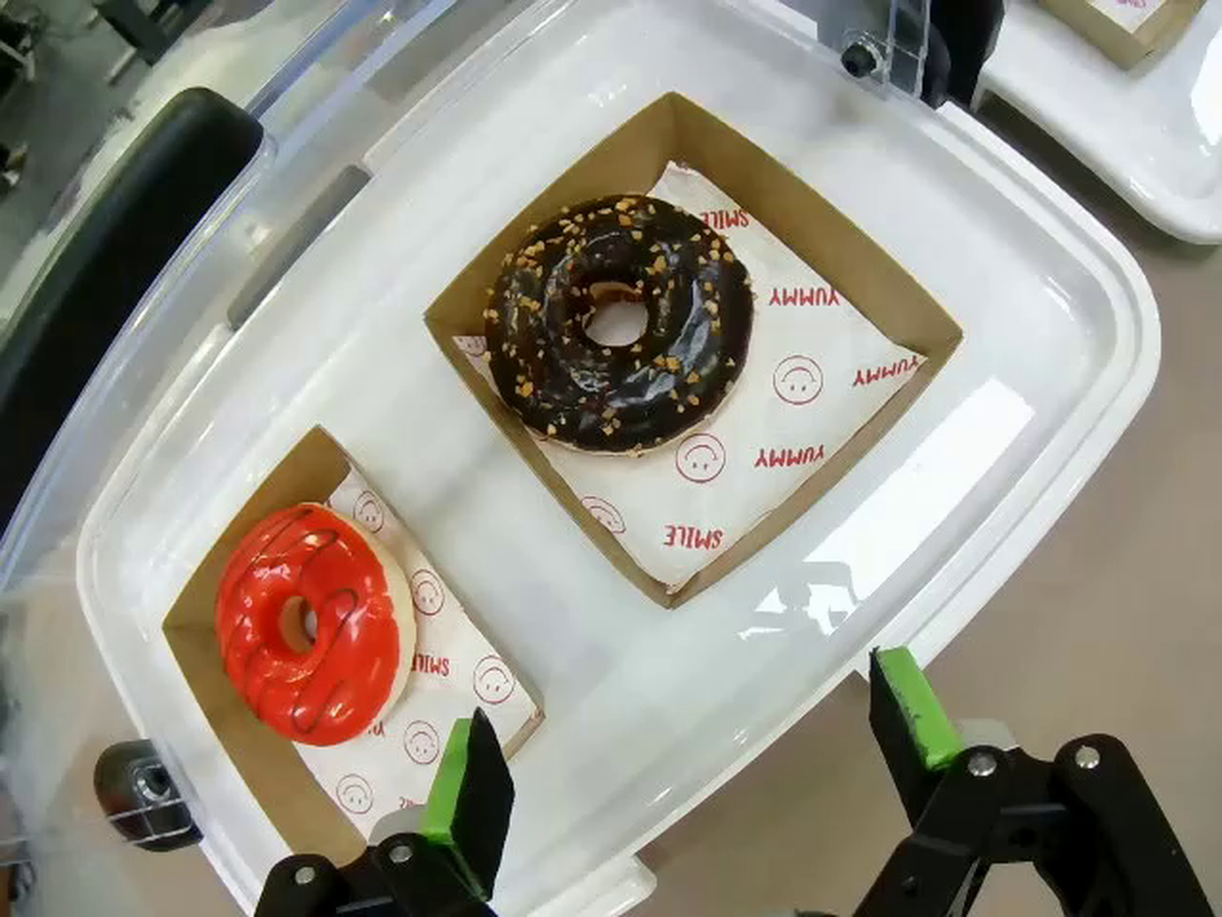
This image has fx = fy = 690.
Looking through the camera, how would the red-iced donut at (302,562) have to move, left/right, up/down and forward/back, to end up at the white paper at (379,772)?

Right by 0.022 m, down by 0.088 m, forward by 0.009 m.

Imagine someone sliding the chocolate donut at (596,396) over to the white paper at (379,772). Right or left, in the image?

Left.

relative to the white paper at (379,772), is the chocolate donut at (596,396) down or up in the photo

Up.

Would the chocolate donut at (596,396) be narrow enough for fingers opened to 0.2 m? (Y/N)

Y.

